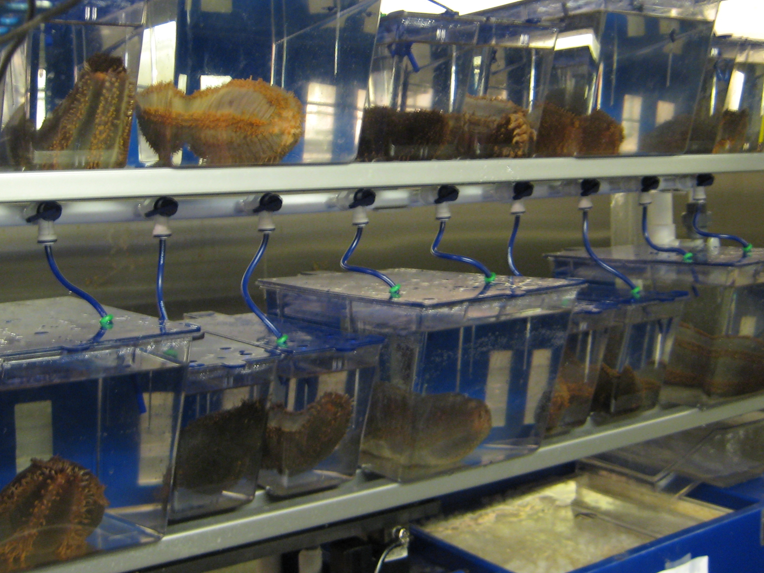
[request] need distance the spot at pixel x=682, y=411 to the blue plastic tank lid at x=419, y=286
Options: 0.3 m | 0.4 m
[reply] 0.4 m
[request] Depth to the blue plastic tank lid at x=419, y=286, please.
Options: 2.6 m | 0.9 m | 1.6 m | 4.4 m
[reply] 1.6 m
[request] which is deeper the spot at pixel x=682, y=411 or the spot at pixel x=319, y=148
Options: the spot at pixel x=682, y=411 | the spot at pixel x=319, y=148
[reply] the spot at pixel x=682, y=411
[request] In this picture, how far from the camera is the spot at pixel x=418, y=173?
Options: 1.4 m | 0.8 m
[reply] 1.4 m
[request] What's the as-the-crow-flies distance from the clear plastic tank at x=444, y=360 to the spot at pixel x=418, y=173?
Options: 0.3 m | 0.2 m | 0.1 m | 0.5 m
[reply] 0.2 m
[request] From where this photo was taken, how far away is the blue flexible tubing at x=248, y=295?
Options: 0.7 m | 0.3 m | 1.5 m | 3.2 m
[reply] 1.5 m
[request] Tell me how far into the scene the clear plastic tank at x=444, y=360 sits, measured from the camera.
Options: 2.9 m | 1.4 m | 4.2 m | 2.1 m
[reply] 1.4 m
